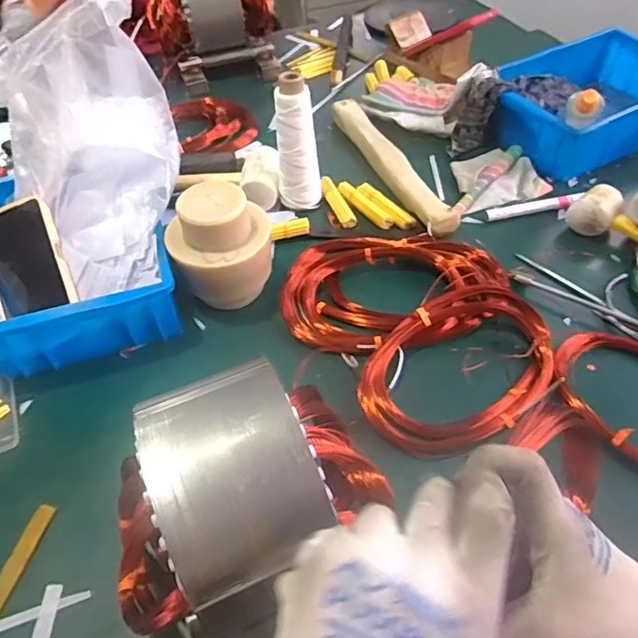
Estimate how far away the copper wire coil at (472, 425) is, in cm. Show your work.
Edge pixels: (388, 442), (528, 302)
Actual span ≈ 19.9 cm
Span in pixels = √((528 - 388)² + (442 - 302)²) = 198 px
Focal length ≈ 530 px
Distance from the camera = focal length · actual span / span in pixels = 530 · 19.9 / 198 = 53.3 cm
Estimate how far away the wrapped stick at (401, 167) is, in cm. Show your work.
Edge pixels: (334, 102), (452, 233)
Actual span ≈ 25.3 cm
Span in pixels = √((452 - 334)² + (233 - 102)²) = 176 px
Distance from the camera = focal length · actual span / span in pixels = 530 · 25.3 / 176 = 76.2 cm
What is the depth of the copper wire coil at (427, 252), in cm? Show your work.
Edge pixels: (279, 296), (511, 290)
Actual span ≈ 26.1 cm
Span in pixels = √((511 - 279)² + (296 - 290)²) = 232 px
Distance from the camera = focal length · actual span / span in pixels = 530 · 26.1 / 232 = 59.6 cm
